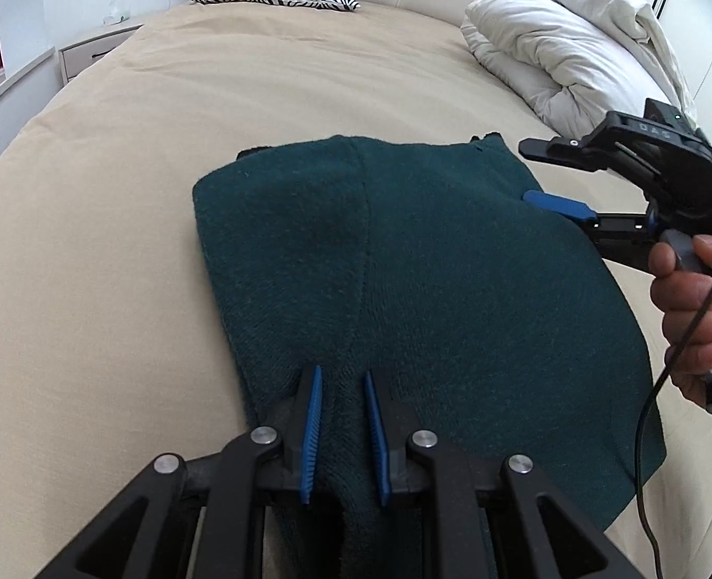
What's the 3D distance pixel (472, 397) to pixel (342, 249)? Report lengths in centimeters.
8.4 centimeters

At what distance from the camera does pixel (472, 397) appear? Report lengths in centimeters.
12.1 centimeters

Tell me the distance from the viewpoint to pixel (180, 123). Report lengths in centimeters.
20.1 centimeters

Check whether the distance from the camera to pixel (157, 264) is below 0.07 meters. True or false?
false

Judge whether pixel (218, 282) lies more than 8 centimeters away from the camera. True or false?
true

